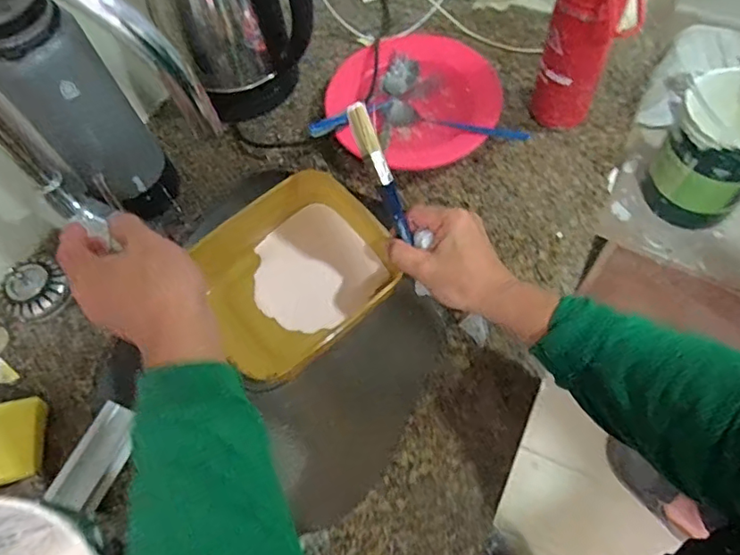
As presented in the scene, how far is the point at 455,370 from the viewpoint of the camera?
0.56 meters

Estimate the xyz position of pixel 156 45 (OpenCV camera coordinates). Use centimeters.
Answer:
(-13.5, -14.7, 35.0)

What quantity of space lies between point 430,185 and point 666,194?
52.4 cm

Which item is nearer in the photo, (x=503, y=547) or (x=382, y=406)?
(x=382, y=406)

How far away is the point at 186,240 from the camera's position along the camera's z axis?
0.69 metres

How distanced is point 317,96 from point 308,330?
13.73 inches

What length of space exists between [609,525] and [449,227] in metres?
1.16

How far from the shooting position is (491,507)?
0.51 metres

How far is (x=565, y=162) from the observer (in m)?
0.67

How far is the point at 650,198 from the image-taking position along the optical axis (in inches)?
38.19

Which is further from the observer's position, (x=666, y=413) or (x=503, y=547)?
(x=503, y=547)

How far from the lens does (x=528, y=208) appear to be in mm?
641

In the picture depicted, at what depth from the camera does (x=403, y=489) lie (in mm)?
515

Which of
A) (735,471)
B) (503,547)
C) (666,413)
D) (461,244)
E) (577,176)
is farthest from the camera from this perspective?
(503,547)

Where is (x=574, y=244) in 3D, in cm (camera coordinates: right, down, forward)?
(23.6, -3.9, 61.3)

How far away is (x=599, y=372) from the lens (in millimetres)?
407

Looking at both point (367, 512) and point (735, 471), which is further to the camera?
point (367, 512)

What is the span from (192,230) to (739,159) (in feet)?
2.58

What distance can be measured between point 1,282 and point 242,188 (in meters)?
0.29

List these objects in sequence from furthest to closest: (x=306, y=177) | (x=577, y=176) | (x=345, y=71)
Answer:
(x=345, y=71) → (x=577, y=176) → (x=306, y=177)

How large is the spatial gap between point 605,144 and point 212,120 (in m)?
0.49

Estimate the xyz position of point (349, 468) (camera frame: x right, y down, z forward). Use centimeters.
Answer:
(-2.6, 25.0, 70.8)

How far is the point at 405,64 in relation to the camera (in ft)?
2.40
